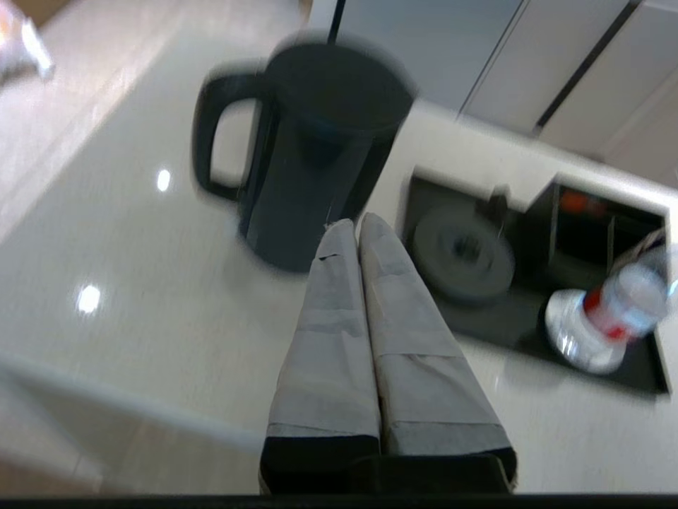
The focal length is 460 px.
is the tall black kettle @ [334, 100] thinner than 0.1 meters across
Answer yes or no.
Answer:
No
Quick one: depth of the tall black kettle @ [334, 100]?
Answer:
About 38.6 centimeters
